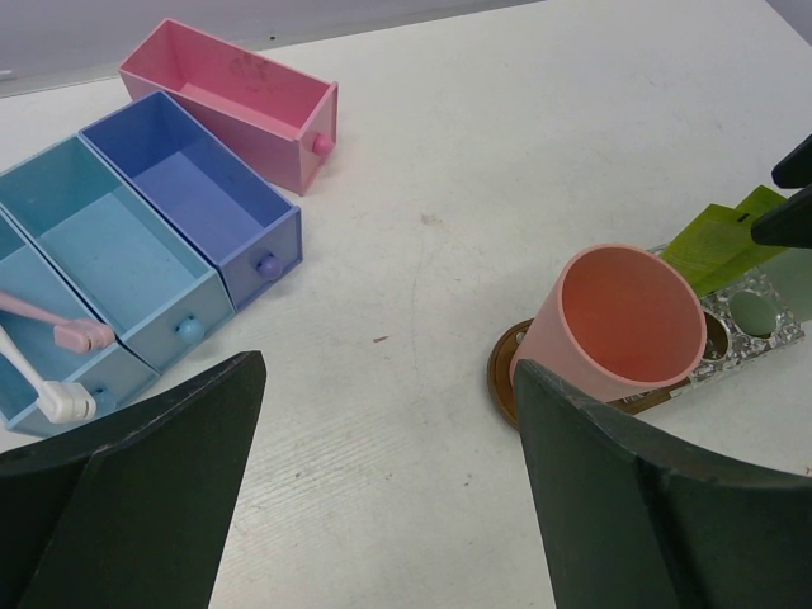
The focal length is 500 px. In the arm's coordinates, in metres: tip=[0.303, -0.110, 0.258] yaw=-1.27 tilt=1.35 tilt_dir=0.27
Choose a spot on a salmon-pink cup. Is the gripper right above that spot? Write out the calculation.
Salmon-pink cup: at (618, 330)
Where the gripper would land: (355, 480)
Offset right in the image ≈ 0.173 m
Offset up in the image ≈ 0.093 m
Image right, in the arm's axes = (cos(yaw), sin(yaw)) = (cos(-1.27), sin(-1.27)) = (0.296, -0.955)
Image up, in the arm's axes = (-sin(yaw), cos(yaw)) = (0.955, 0.296)
Move = offset right × image right + offset up × image up = 0.173 × (0.296, -0.955) + 0.093 × (0.955, 0.296) = (0.140, -0.138) m
New position = tip + move = (0.303, -0.110) + (0.140, -0.138) = (0.443, -0.248) m
Length of the move = √(0.140² + (-0.138)²) = 0.197 m
Lined up (within 0.02 m)? 0.197 ≥ 0.02, so no
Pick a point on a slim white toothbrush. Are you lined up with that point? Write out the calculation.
Slim white toothbrush: at (66, 402)
Where the gripper would land: (355, 480)
Offset right in the image ≈ -0.167 m
Offset up in the image ≈ 0.023 m
Image right, in the arm's axes = (cos(yaw), sin(yaw)) = (cos(-1.27), sin(-1.27)) = (0.296, -0.955)
Image up, in the arm's axes = (-sin(yaw), cos(yaw)) = (0.955, 0.296)
Move = offset right × image right + offset up × image up = -0.167 × (0.296, -0.955) + 0.023 × (0.955, 0.296) = (-0.027, 0.166) m
New position = tip + move = (0.303, -0.110) + (-0.027, 0.166) = (0.276, 0.056) m
Length of the move = √((-0.027)² + 0.166²) = 0.168 m
Lined up (within 0.02 m)? 0.168 ≥ 0.02, so no
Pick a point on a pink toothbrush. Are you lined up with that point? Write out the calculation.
Pink toothbrush: at (74, 335)
Where the gripper would land: (355, 480)
Offset right in the image ≈ -0.174 m
Offset up in the image ≈ 0.063 m
Image right, in the arm's axes = (cos(yaw), sin(yaw)) = (cos(-1.27), sin(-1.27)) = (0.296, -0.955)
Image up, in the arm's axes = (-sin(yaw), cos(yaw)) = (0.955, 0.296)
Move = offset right × image right + offset up × image up = -0.174 × (0.296, -0.955) + 0.063 × (0.955, 0.296) = (0.009, 0.185) m
New position = tip + move = (0.303, -0.110) + (0.009, 0.185) = (0.312, 0.075) m
Length of the move = √(0.009² + 0.185²) = 0.185 m
Lined up (within 0.02 m)? 0.185 ≥ 0.02, so no
